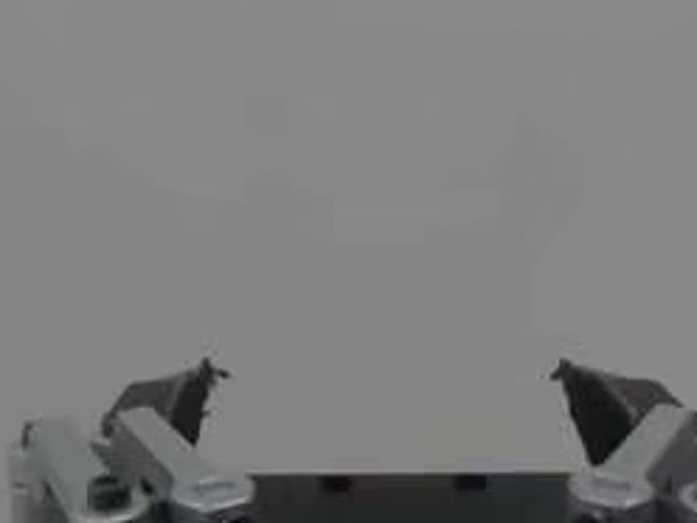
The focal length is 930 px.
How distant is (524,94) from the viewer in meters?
0.591

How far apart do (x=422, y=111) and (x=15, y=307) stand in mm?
296

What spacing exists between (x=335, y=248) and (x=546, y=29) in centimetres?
19.6

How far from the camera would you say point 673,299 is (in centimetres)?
61.3

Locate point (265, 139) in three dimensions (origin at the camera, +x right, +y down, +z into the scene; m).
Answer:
(-0.054, -0.080, 0.595)

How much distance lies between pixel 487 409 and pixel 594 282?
109 mm

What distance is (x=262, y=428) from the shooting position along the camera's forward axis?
624 millimetres

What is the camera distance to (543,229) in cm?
60.5

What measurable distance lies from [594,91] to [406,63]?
0.404 feet

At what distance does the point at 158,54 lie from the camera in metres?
0.587

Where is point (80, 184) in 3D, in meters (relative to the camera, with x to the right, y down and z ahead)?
(-0.175, -0.051, 0.598)

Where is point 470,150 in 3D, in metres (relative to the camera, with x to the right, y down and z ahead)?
(0.079, -0.072, 0.597)

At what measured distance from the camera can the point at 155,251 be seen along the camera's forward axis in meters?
0.605

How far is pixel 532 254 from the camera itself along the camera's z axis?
1.992 ft

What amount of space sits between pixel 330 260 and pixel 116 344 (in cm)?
15.1

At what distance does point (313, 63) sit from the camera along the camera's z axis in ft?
1.930

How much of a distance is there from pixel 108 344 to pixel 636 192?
359 mm

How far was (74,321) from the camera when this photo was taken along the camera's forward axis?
2.006ft
